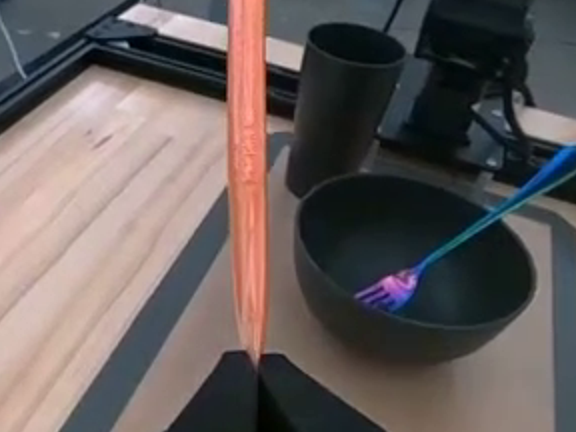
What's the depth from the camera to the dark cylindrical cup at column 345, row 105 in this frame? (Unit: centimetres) Roughly 49.9 centimetres from the viewpoint.
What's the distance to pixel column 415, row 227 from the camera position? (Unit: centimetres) Roughly 48.4 centimetres from the viewpoint.
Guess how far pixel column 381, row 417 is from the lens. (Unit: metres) Pixel column 381, row 417 sits about 0.397 metres away.
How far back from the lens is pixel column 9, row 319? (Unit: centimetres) 39.6 centimetres from the camera.
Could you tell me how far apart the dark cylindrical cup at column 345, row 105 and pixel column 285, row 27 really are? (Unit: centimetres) ~265.5 centimetres
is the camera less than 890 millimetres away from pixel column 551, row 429 yes
